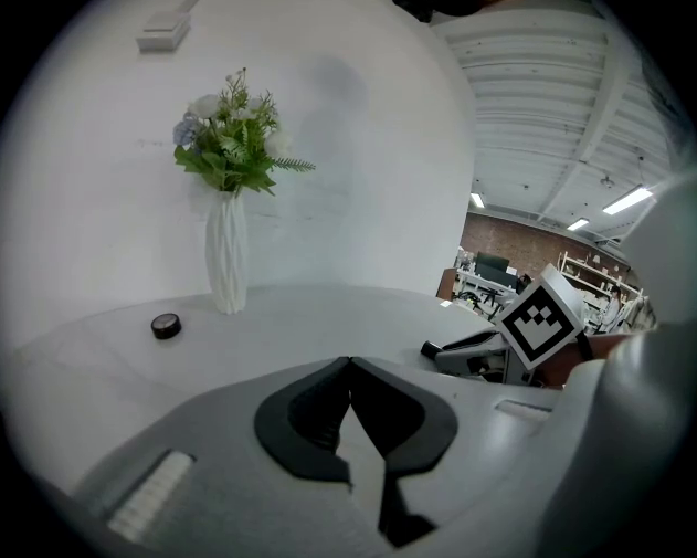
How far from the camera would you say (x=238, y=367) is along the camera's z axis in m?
0.175

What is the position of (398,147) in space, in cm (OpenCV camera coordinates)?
(18.6, -49.2, 51.2)

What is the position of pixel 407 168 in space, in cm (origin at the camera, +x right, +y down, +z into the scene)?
(23.8, -44.8, 58.1)

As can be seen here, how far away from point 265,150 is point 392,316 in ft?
1.267

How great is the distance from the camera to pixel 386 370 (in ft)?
0.277

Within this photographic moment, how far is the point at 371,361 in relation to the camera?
0.315 ft

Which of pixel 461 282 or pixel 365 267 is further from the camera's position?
pixel 461 282

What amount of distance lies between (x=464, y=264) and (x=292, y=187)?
3.711m

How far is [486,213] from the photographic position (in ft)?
11.740

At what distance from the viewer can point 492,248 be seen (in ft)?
11.642

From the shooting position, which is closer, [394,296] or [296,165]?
[296,165]

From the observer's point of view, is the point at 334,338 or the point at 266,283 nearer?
the point at 334,338

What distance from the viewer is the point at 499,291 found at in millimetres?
2345

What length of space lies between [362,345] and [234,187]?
12.78 inches

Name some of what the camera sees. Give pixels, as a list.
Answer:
- small black disc [164, 325]

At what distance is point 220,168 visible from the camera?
165mm

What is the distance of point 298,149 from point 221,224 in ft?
0.872

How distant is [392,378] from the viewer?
76mm
